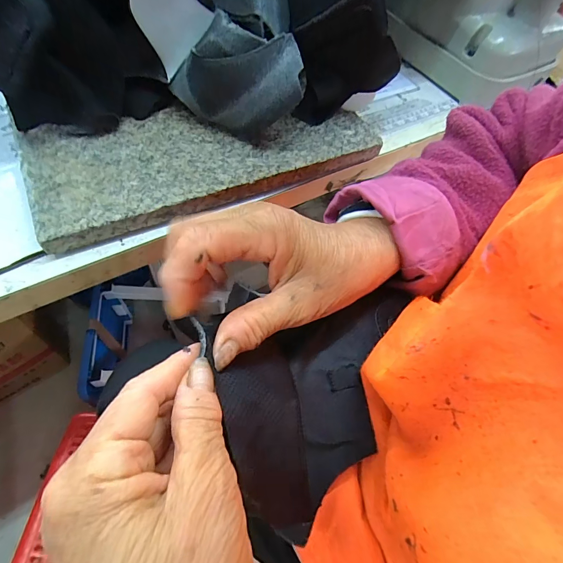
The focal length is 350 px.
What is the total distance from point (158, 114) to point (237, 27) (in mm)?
130

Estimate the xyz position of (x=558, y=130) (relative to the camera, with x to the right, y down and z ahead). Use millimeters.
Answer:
(173, -95, 221)

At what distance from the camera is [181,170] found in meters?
0.363

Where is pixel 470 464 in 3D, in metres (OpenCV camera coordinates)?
(0.082, 0.080, 0.160)

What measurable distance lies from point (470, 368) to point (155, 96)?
41.0 centimetres

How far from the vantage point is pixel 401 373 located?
182 millimetres

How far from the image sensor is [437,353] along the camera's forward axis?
17.6 centimetres

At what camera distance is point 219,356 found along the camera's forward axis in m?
0.171

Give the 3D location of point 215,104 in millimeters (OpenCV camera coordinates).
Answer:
(-72, -192, 365)

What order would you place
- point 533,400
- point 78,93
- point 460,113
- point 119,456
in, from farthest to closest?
1. point 78,93
2. point 460,113
3. point 533,400
4. point 119,456

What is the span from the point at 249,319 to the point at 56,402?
3.260 feet

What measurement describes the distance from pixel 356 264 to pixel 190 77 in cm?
30.4

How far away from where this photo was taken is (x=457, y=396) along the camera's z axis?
17.9 cm

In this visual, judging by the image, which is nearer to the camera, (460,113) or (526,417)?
(526,417)

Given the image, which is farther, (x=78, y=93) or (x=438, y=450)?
(x=78, y=93)

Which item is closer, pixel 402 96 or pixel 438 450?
pixel 438 450

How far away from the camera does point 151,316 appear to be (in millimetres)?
1045

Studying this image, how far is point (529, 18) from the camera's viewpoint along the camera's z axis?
486 millimetres

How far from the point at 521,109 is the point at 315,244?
211mm

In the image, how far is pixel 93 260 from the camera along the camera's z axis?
331 mm

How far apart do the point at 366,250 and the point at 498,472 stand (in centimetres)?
11.4

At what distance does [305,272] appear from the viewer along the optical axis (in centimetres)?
18.3

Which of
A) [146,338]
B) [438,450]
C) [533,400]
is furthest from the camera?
[146,338]
